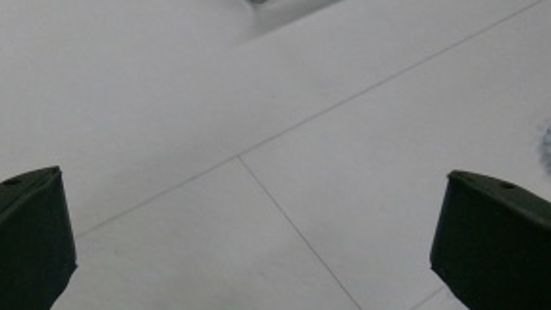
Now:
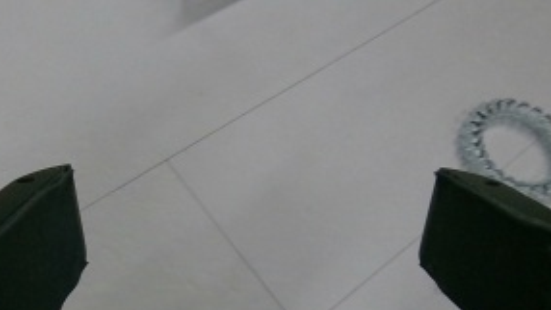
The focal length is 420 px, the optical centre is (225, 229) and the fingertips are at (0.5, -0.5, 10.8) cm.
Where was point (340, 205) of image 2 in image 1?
[416, 205]
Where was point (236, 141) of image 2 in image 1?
[308, 140]
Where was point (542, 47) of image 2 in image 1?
out of view
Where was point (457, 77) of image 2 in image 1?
[540, 86]
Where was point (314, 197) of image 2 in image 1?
[389, 196]
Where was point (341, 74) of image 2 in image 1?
[417, 80]
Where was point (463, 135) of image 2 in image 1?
[548, 142]
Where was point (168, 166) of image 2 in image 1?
[240, 161]
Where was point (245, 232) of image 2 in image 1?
[317, 227]
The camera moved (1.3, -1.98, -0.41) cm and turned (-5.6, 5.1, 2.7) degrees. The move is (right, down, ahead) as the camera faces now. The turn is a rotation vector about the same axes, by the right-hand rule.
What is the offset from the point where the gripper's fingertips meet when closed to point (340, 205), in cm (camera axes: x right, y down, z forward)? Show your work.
Same point in image 1: (416, 205)
Lens distortion: small
Corrected for the turn = (416, 205) rotated by (5.6, -5.1, -2.7) degrees = (372, 157)
Shift in y = 157 - 205 = -48 px
Pixels from centre = 157 - 229 = -72 px
Depth = (focal length · move down - pixels from centre · move ahead) / shift = (420 · (-1.98) - (-72) · (-0.41)) / (-48) = (-831.6 - 29.52) / (-48) = -861.12 / (-48) = 17.9 cm
Right of the camera = (x - centre x) · depth / focal length = (340 - 225) · 17.9 / 420 = 4.9 cm
Down from the camera = (y - centre y) · depth / focal length = (205 - 229) · 17.9 / 420 = -1.0 cm
From the fingertips = (right, down, depth) - fingertips = (4.9, -1.0, 17.9) - (0.5, -0.5, 10.8) = (4.4, -0.5, 7.1) cm
Between the fingers? no
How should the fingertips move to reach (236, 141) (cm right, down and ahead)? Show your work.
Same point in image 1: (308, 140)
Lens distortion: small
Corrected for the turn = (308, 140) rotated by (5.6, -5.1, -2.7) degrees = (266, 95)
Shift in y = 95 - 141 = -46 px
Pixels from centre = 95 - 229 = -134 px
Depth = (focal length · move down - pixels from centre · move ahead) / shift = (420 · (-1.98) - (-134) · (-0.41)) / (-46) = (-831.6 - 54.94) / (-46) = -886.54 / (-46) = 19.3 cm
Right of the camera = (x - centre x) · depth / focal length = (236 - 225) · 19.3 / 420 = 0.5 cm
Down from the camera = (y - centre y) · depth / focal length = (141 - 229) · 19.3 / 420 = -4.0 cm
From the fingertips = (right, down, depth) - fingertips = (0.5, -4.0, 19.3) - (0.5, -0.5, 10.8) = (0.0, -3.5, 8.5) cm
Between the fingers? no
